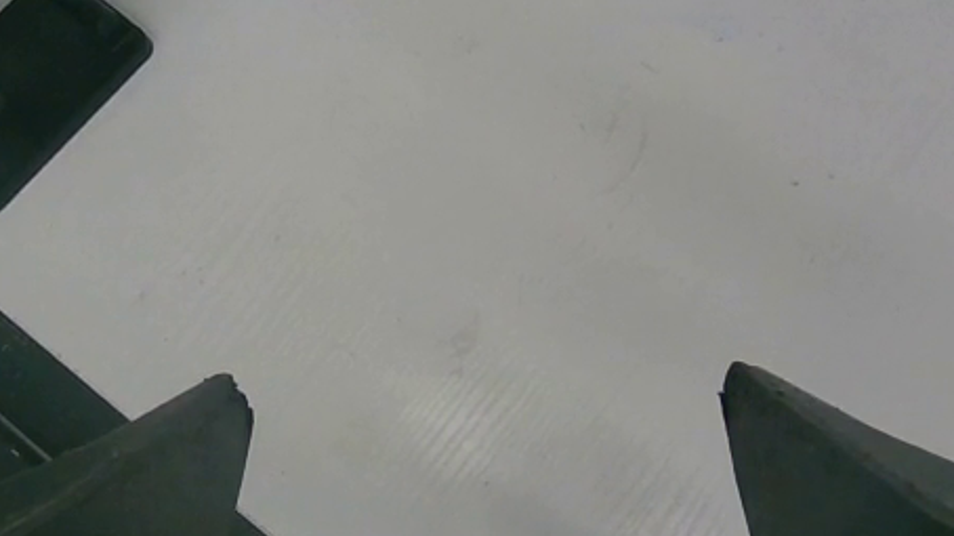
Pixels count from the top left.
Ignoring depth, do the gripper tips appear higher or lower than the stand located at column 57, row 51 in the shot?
lower
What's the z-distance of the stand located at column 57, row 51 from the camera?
approx. 38.8 cm
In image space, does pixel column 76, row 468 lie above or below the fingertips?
below
